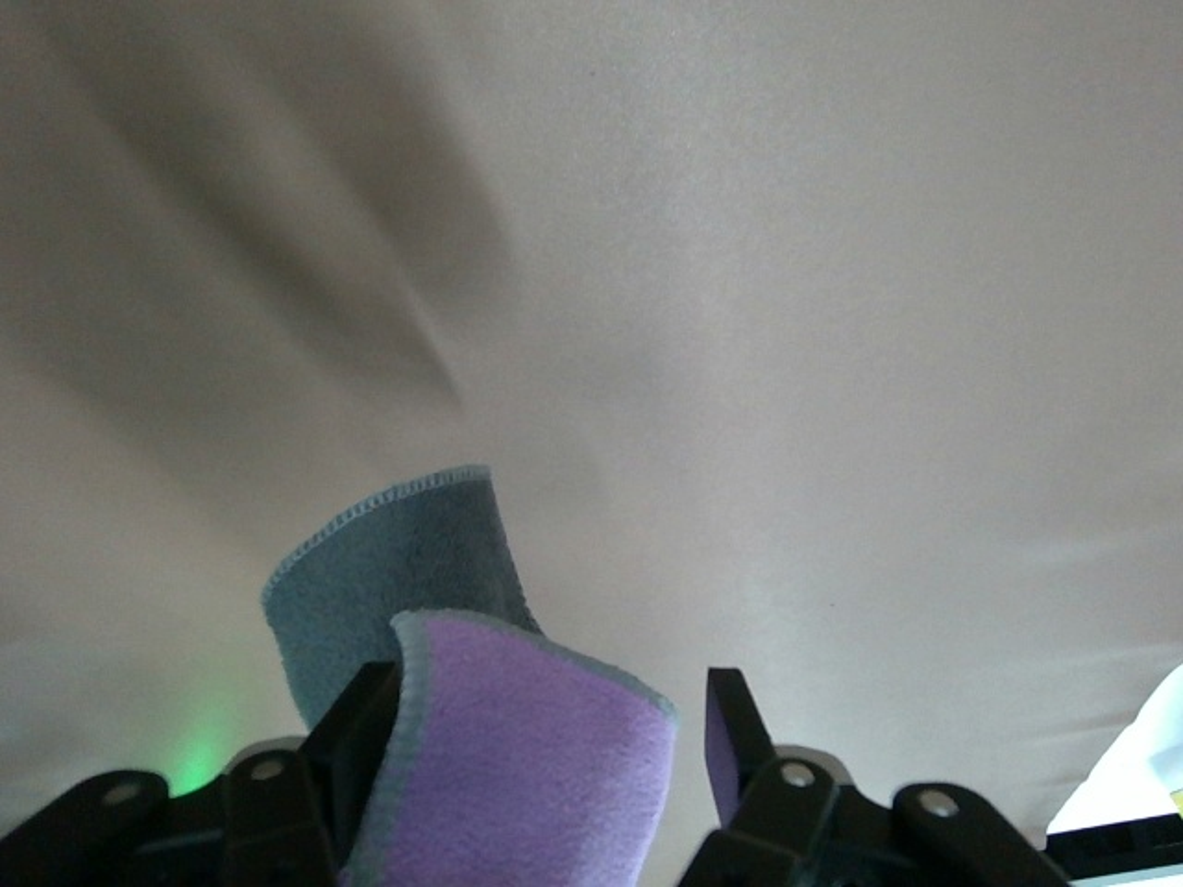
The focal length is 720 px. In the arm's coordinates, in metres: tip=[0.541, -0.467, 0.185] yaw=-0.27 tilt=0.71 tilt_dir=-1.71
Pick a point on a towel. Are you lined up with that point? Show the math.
Towel: at (524, 775)
Where the gripper would land, going straight down: (517, 285)
Offset right in the picture ≈ -0.005 m
Offset up in the picture ≈ 0.019 m, ignoring height (the point only appears below the landing spot because of the viewpoint)
Picture right, in the arm's axes = (cos(yaw), sin(yaw)) = (cos(-0.27), sin(-0.27)) = (0.964, -0.267)
Picture up, in the arm's axes = (-sin(yaw), cos(yaw)) = (0.267, 0.964)
Move = offset right * picture right + offset up * picture up = -0.005 * (0.964, -0.267) + 0.019 * (0.267, 0.964) = (0.000, 0.020) m
Goal = tip + move = (0.541, -0.467) + (0.000, 0.020) = (0.541, -0.447) m
Distance to move = sqrt(0.000^2 + 0.020^2) = 0.02000 m
Lined up (within 0.02 m)? 0.02000 >= 0.02, so no
